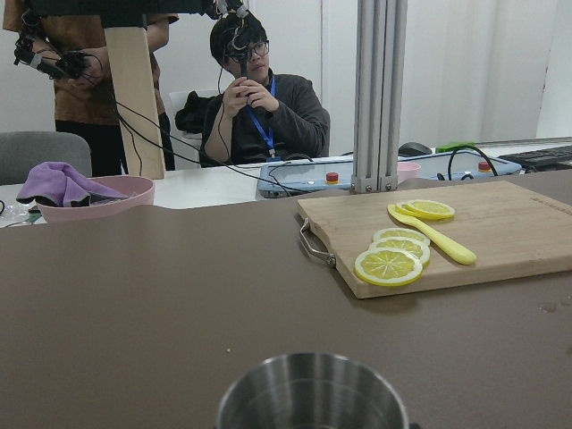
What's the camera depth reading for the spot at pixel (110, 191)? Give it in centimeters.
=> 79.0 cm
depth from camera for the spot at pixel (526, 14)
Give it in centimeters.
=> 210.4 cm
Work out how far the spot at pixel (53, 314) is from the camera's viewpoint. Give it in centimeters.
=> 36.0 cm
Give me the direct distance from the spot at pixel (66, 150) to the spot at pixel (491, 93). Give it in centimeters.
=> 220.6 cm
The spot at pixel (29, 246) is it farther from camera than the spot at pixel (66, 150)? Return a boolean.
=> false
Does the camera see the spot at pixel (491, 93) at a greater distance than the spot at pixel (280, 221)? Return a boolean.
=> true
